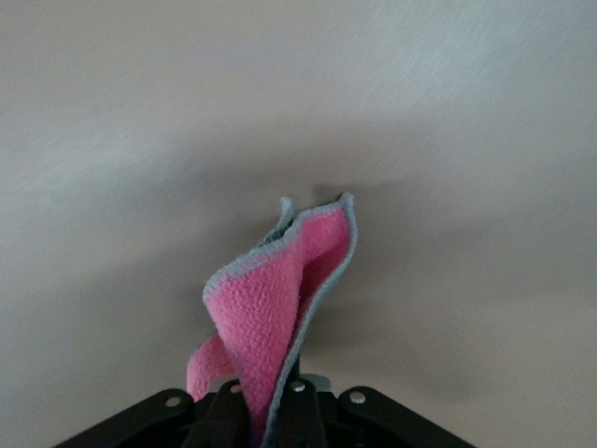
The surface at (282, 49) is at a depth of 17 centimetres.
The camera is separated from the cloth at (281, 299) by 14 centimetres.
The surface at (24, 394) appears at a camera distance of 25 centimetres.
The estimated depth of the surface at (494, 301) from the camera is 19 centimetres.
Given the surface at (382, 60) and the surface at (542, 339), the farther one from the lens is the surface at (542, 339).
